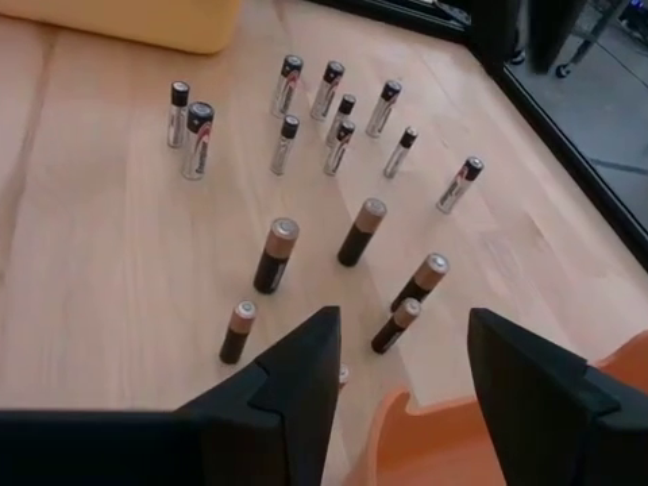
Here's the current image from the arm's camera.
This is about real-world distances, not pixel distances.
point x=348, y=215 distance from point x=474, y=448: 15.8cm
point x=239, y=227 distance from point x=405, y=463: 15.3cm
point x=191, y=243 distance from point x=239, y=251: 2.6cm
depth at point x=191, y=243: 24.1cm
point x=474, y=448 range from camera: 20.6cm
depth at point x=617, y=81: 341.4cm
